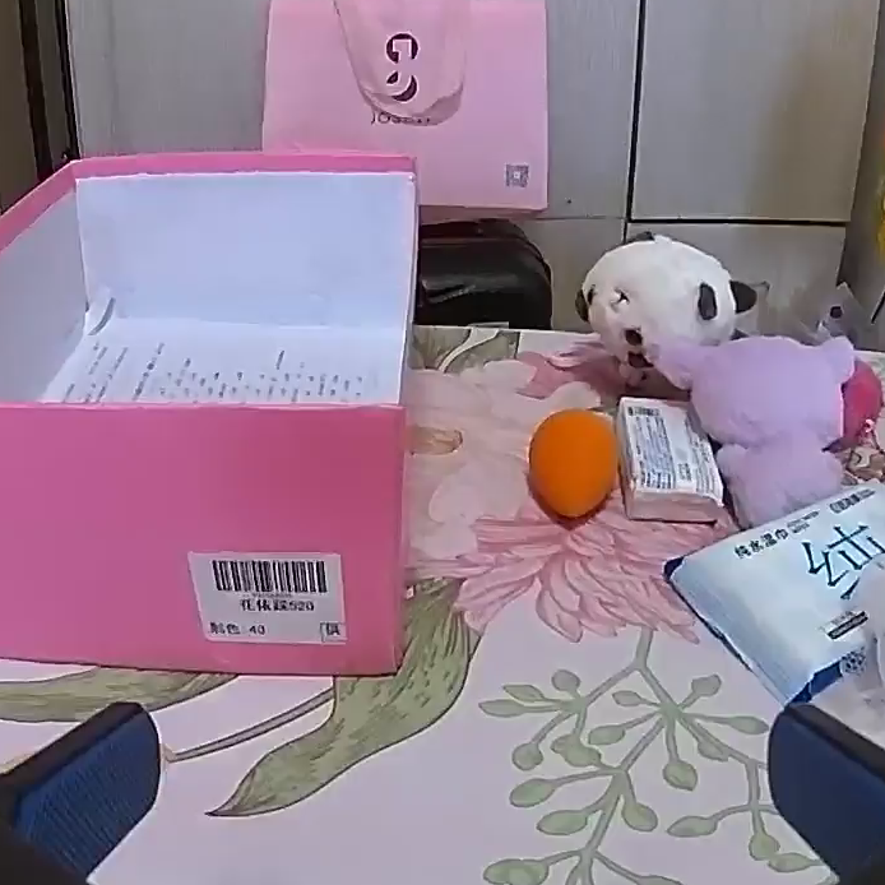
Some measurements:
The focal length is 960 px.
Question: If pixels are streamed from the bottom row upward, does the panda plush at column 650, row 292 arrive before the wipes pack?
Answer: no

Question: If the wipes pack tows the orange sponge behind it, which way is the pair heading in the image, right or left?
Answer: right

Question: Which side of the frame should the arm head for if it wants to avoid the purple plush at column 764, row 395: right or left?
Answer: left

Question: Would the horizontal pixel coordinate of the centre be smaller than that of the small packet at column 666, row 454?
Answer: yes

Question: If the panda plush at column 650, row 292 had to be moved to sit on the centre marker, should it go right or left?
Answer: left

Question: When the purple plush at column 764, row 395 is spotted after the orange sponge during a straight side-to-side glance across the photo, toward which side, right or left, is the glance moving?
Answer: right

